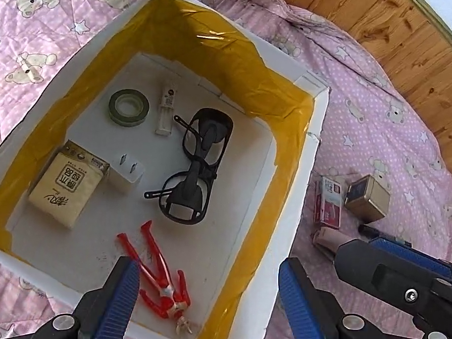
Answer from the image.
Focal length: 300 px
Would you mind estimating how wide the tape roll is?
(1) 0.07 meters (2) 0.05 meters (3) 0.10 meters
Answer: 2
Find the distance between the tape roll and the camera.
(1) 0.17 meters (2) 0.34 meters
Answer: 2
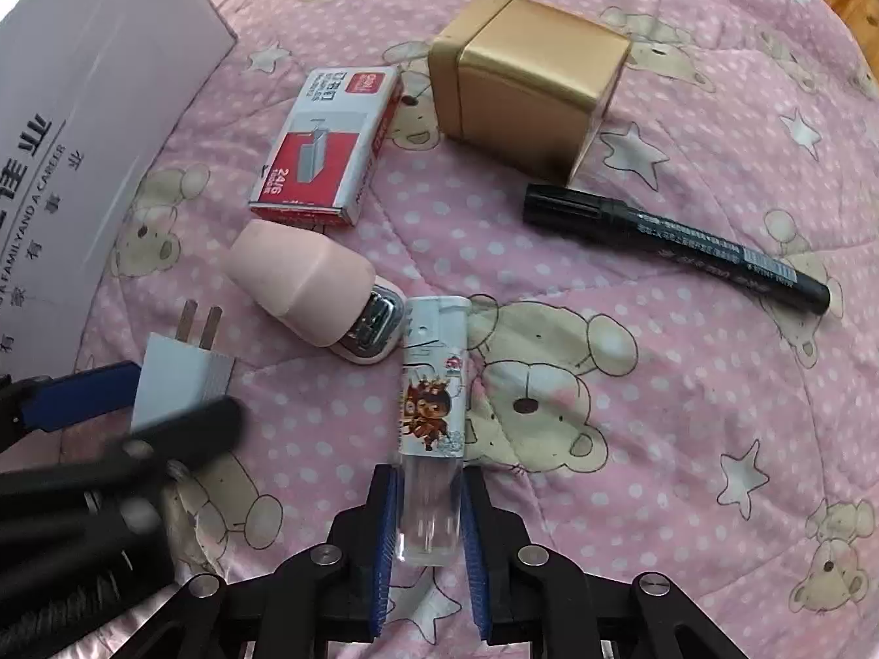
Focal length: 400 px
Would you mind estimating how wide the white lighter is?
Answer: 0.02 meters
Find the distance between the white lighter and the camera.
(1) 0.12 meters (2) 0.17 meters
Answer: 1
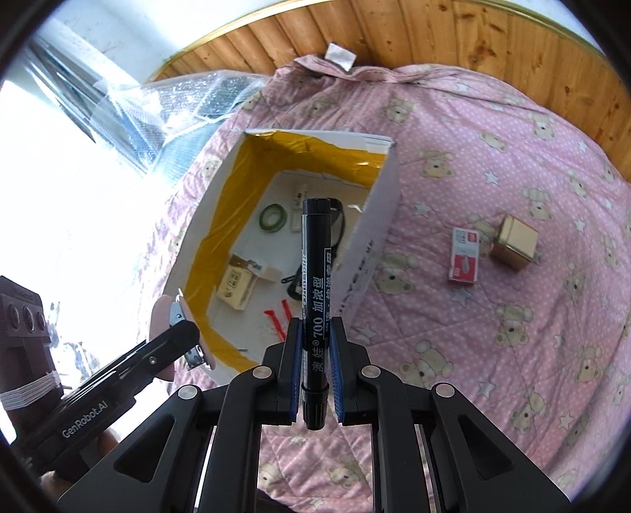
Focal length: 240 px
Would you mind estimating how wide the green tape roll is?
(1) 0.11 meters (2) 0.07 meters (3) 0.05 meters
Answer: 3
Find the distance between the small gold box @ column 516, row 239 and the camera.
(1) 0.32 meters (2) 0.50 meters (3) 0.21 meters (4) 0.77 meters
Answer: 3
